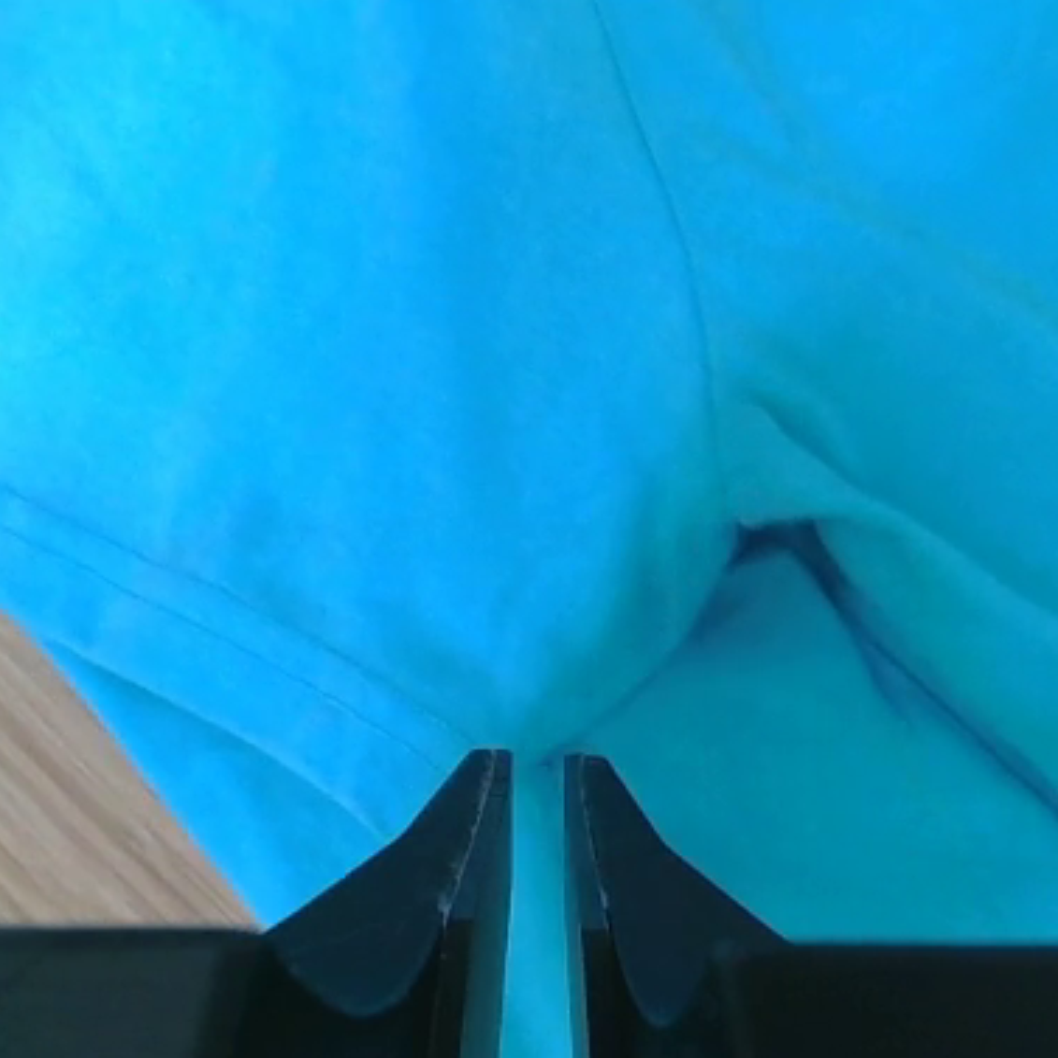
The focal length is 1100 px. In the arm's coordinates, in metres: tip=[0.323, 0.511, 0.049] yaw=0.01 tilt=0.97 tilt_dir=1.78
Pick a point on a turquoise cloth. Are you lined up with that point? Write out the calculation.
Turquoise cloth: pixel (352, 346)
Going straight down, the gripper lands at: (573, 778)
Offset right in the image: about -0.036 m
Offset up in the image: about 0.069 m
Image right, in the arm's axes = (cos(yaw), sin(yaw)) = (cos(0.01), sin(0.01)) = (1.000, 0.010)
Image up, in the arm's axes = (-sin(yaw), cos(yaw)) = (-0.010, 1.000)
Move = offset right * image right + offset up * image up = -0.036 * (1.000, 0.010) + 0.069 * (-0.010, 1.000) = (-0.037, 0.069) m
Target = tip + move = (0.323, 0.511) + (-0.037, 0.069) = (0.286, 0.580) m
Length of the move = sqrt((-0.037)^2 + 0.069^2) = 0.078 m
Lined up (within 0.02 m)? 0.078 >= 0.02, so no
